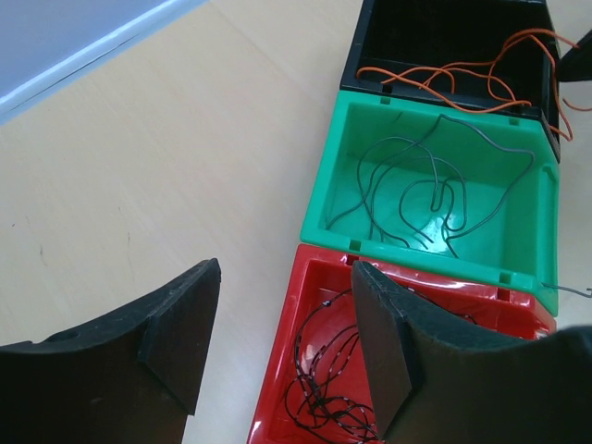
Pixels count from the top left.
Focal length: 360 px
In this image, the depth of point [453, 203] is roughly 30.9 centimeters.
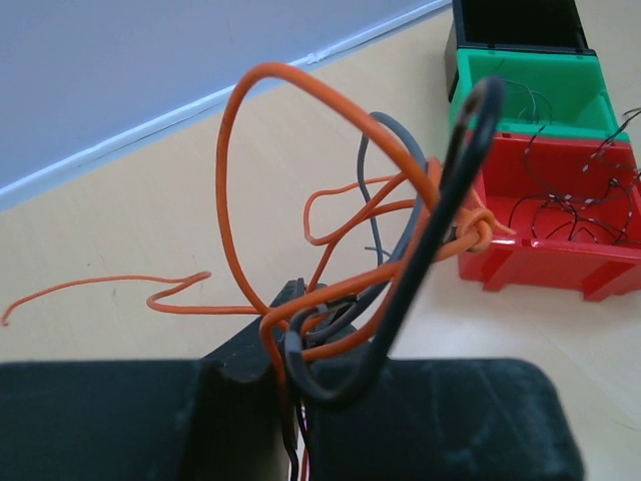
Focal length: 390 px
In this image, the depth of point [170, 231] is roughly 38.5 centimeters.
